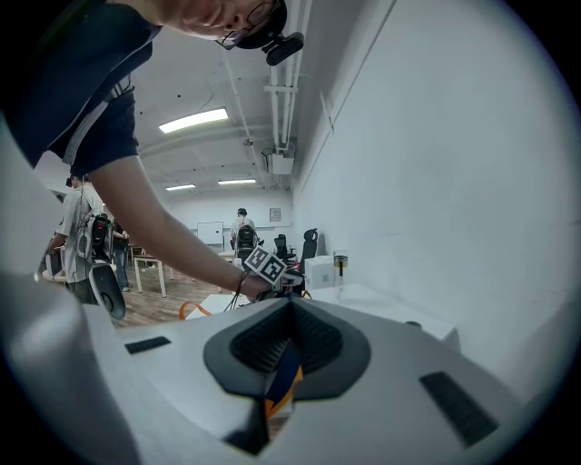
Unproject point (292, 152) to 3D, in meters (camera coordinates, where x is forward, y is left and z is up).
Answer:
(2.848, -0.053, 1.741)

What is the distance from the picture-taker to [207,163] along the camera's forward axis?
3647 mm

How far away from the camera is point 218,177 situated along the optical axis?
14.063ft

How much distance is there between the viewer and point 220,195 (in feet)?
15.265

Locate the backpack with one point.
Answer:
[282,376]

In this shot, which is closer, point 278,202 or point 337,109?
point 337,109

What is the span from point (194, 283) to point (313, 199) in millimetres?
3162

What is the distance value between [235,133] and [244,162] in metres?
1.240

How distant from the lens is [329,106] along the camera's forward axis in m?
1.153

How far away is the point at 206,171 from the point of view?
398.0 cm

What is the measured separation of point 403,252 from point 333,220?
2.823 feet

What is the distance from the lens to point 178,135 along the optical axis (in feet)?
7.603

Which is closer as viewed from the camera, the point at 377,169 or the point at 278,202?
the point at 377,169

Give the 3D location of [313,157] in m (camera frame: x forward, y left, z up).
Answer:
(1.959, -0.358, 1.109)

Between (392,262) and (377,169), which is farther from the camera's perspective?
(377,169)

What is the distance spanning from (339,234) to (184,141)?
395.5cm

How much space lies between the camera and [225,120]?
227.0 centimetres

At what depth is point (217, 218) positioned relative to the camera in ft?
15.138
